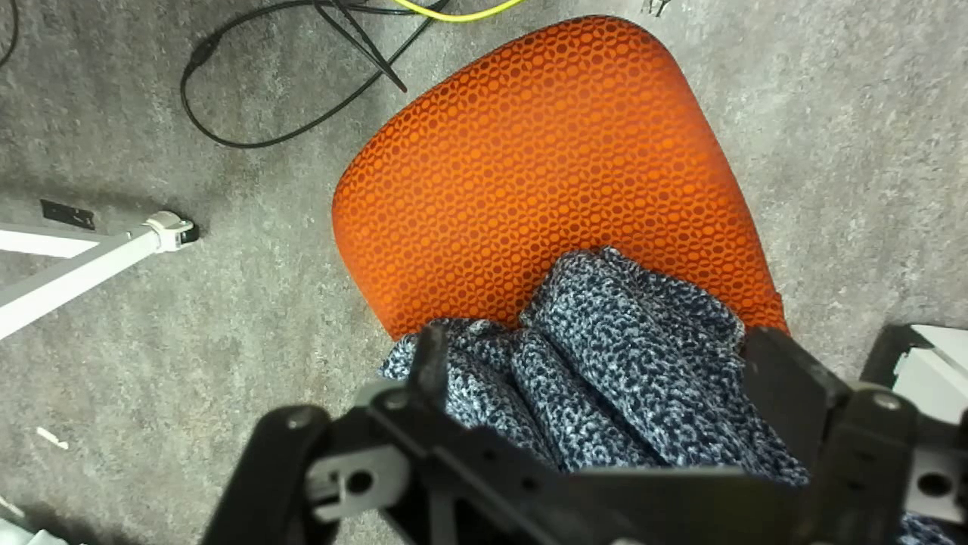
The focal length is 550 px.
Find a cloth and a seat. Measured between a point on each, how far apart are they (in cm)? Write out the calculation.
Cloth: pixel (603, 387), depth ≈ 53.9 cm
Seat: pixel (549, 157), depth ≈ 70.6 cm
Gap across the image ≈ 26.0 cm
Depth gap = 70.6 - 53.9 = 16.7 cm
Distance = sqrt(gap across the image^2 + depth gap^2) = sqrt(26.0^2 + 16.7^2) = 30.9 cm
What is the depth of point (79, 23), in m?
1.249
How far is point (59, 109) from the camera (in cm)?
134.1
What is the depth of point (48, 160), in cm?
139.8
